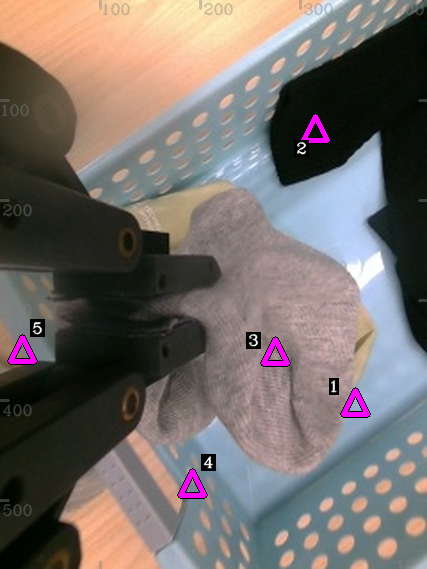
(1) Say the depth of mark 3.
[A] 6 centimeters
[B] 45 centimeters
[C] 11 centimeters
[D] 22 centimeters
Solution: C
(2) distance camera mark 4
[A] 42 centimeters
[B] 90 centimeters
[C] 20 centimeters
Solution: C
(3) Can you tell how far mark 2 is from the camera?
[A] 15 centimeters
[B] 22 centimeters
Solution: B
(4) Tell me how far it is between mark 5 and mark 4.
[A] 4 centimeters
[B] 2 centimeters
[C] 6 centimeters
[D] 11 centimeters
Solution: D
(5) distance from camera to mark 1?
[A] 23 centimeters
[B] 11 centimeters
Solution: A
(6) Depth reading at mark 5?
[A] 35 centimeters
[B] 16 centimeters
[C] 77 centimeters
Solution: B
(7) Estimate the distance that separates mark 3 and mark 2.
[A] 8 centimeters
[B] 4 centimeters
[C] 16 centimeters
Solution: C
